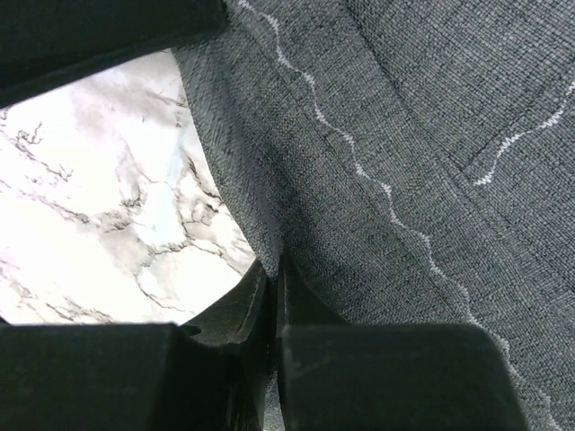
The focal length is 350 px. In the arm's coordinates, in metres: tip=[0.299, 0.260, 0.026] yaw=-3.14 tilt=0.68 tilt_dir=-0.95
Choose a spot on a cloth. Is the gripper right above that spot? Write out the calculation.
Cloth: at (388, 139)
Going straight down, the gripper lands at: (286, 254)
Offset right in the picture: about 0.042 m
Offset up in the picture: about 0.054 m
Picture right, in the arm's axes = (cos(yaw), sin(yaw)) = (cos(-3.14), sin(-3.14)) = (-1.000, -0.002)
Picture up, in the arm's axes = (-sin(yaw), cos(yaw)) = (0.002, -1.000)
Move = offset right * picture right + offset up * picture up = 0.042 * (-1.000, -0.002) + 0.054 * (0.002, -1.000) = (-0.042, -0.054) m
Target = tip + move = (0.299, 0.260) + (-0.042, -0.054) = (0.257, 0.206) m
Length of the move = sqrt((-0.042)^2 + (-0.054)^2) = 0.068 m
Lined up (within 0.02 m)? 0.068 >= 0.02, so no
